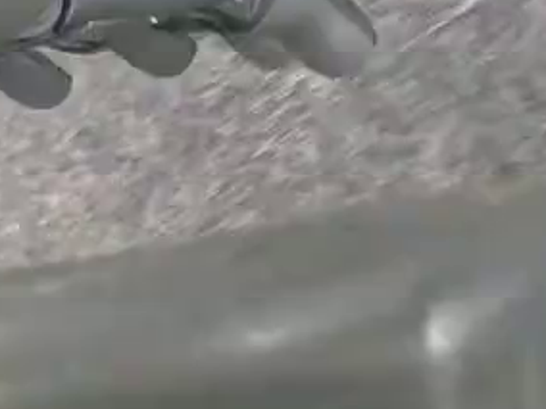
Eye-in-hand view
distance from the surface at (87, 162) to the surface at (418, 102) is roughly 25.5 centimeters
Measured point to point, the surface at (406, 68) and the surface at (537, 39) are 8.1 centimeters apart.
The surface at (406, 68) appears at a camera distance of 55.4 centimeters.
